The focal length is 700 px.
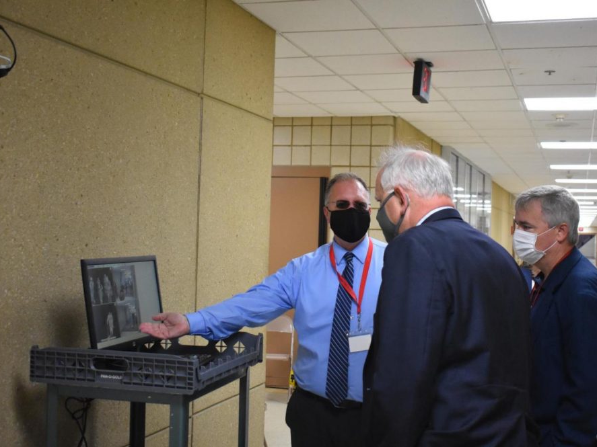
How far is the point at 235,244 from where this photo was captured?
3.63m

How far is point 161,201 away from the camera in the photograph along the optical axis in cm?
292

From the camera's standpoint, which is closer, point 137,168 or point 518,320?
point 518,320

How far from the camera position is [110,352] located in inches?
73.6

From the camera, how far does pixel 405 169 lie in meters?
1.71

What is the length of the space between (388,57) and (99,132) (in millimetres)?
2556

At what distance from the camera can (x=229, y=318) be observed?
235 cm

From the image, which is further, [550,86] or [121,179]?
[550,86]

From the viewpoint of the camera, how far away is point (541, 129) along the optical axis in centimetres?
713

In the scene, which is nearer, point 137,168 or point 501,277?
point 501,277

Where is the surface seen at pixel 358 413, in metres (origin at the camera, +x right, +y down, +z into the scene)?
(0.19, 0.61, 2.24)

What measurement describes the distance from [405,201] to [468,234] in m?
0.19

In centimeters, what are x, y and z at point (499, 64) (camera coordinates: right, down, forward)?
(134, -106, 462)

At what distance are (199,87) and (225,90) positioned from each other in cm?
28

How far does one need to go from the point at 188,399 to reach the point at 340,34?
2.76 meters

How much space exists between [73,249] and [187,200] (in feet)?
2.67

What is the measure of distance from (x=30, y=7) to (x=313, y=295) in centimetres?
132

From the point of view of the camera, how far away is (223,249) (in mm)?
3492

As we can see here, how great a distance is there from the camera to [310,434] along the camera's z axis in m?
2.29

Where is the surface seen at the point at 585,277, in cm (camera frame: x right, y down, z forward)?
(86, 16, 208)

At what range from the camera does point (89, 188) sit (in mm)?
2475

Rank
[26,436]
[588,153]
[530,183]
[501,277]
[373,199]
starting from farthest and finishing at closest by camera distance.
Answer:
[530,183] > [588,153] > [373,199] > [26,436] > [501,277]

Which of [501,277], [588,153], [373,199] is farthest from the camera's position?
[588,153]
